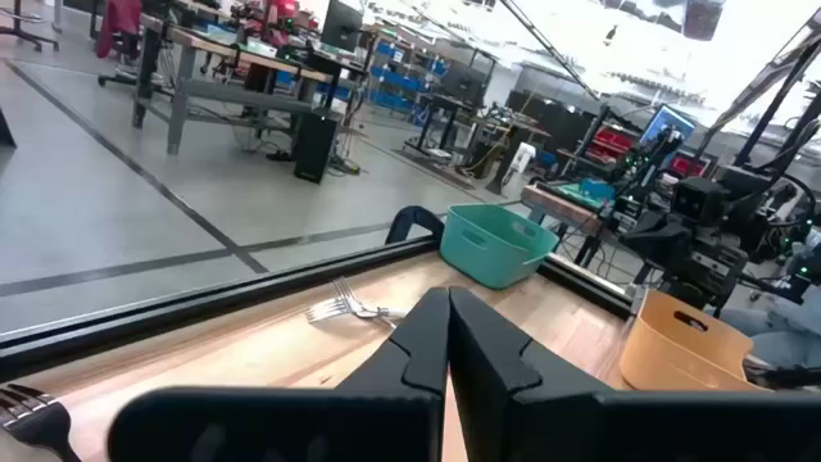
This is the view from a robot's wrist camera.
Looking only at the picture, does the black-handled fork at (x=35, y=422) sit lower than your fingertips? Yes.
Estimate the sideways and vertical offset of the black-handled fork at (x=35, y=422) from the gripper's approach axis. Left by 8.4 inches and down by 4.6 inches.
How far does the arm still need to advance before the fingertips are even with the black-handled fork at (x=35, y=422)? 3.0 inches.
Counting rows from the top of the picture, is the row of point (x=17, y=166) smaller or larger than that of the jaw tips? Smaller.
